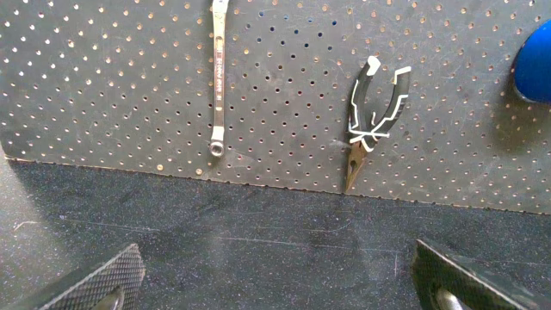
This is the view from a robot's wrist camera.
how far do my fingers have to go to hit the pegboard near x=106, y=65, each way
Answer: 20.4 cm left, 2.5 cm up and 24.8 cm forward, gripper frame.
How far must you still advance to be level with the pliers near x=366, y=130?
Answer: Something like 24.0 cm.
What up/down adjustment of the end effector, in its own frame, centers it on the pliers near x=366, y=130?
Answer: The TCP, moving up or down in the gripper's own frame to center on the pliers near x=366, y=130, needs to go 4.5 cm down.
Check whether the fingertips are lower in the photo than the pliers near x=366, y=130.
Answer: Yes.
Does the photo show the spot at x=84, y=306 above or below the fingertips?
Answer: The spot at x=84, y=306 appears below the fingertips in the photo.
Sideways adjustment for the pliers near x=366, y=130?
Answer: Approximately 9.7 cm right.
